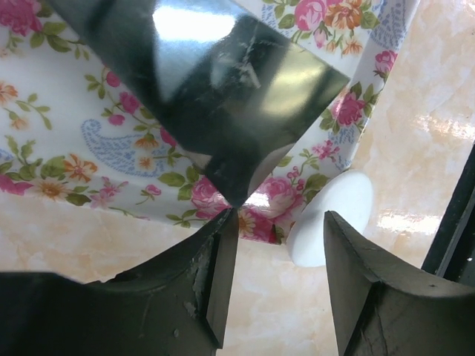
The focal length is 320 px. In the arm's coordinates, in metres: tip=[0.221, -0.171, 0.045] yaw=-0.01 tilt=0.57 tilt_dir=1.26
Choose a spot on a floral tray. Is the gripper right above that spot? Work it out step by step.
Floral tray: pixel (64, 141)
Going straight down, the gripper lands at: (267, 192)
Gap right in the image ≈ -0.095 m
Gap up in the image ≈ 0.035 m
Image right, in the arm's axes = (cos(yaw), sin(yaw)) = (cos(-0.01), sin(-0.01)) = (1.000, -0.010)
Image up, in the arm's axes = (-sin(yaw), cos(yaw)) = (0.010, 1.000)
Move = gap right * image right + gap up * image up = -0.095 * (1.000, -0.010) + 0.035 * (0.010, 1.000) = (-0.095, 0.036) m
Goal = tip + move = (0.221, -0.171) + (-0.095, 0.036) = (0.126, -0.135) m
Distance to move = sqrt((-0.095)^2 + 0.036^2) = 0.102 m
Lined up (within 0.02 m)? 0.102 >= 0.02, so no
